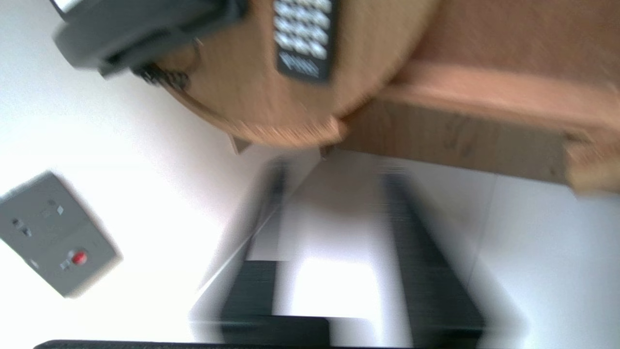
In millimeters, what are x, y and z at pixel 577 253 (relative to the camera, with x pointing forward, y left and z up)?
(623, -534, -146)

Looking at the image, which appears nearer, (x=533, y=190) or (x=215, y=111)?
(x=215, y=111)

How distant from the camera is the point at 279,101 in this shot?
1.067 ft

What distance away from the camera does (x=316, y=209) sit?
883 mm

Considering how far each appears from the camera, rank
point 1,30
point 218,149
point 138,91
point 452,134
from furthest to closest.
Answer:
point 452,134 > point 218,149 > point 138,91 > point 1,30

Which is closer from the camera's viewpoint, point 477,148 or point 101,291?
point 101,291

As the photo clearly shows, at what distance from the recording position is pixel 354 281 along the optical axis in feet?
2.196

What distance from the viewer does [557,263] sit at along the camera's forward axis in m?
0.614

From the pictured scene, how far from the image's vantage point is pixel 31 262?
1.365 feet

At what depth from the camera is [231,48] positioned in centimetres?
31.0

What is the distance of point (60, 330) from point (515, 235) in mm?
859

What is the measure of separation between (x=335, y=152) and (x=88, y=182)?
0.750 metres

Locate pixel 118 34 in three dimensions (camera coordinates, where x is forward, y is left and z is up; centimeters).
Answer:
(27.7, 17.2, 13.1)

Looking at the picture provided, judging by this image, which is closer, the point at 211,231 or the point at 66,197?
the point at 66,197

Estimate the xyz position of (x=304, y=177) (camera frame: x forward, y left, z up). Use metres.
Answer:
(0.985, 0.018, 0.010)

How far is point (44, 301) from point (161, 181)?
0.780 feet

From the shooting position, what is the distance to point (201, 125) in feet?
2.033

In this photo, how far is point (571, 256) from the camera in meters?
0.622

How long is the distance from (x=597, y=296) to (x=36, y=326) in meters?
0.905

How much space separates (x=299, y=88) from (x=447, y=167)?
0.720 metres

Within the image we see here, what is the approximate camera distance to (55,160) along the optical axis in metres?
0.428

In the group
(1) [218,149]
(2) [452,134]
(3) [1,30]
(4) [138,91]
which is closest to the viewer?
(3) [1,30]

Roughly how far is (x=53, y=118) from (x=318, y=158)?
0.712 m
